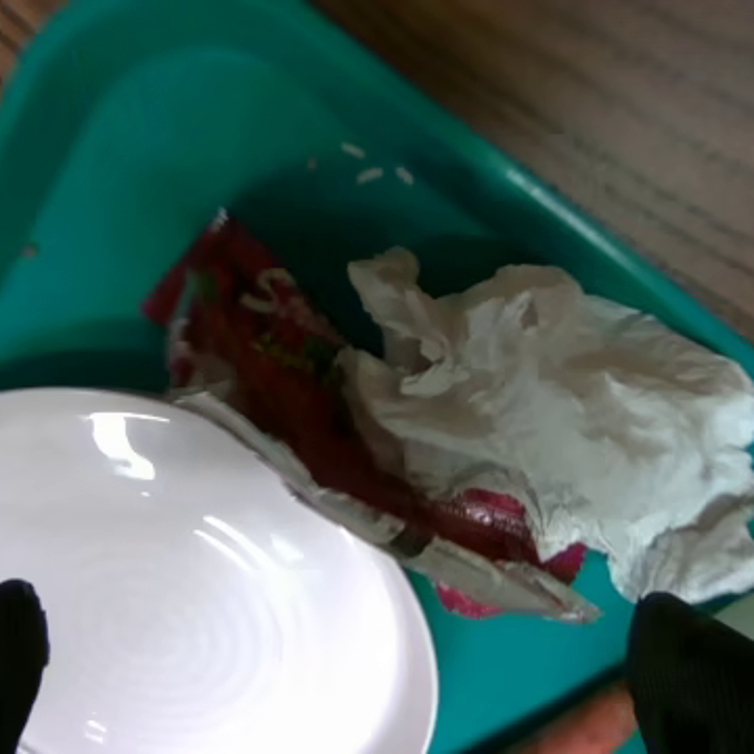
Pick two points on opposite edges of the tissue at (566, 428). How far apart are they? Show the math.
True span ≈ 5.2 cm
Edge pixels: (525, 508), (629, 310)
Span in pixels = sqrt((629 - 525)^2 + (508 - 310)^2) = 224 px
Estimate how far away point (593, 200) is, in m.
0.163
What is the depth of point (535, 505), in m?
0.151
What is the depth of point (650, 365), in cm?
15.1
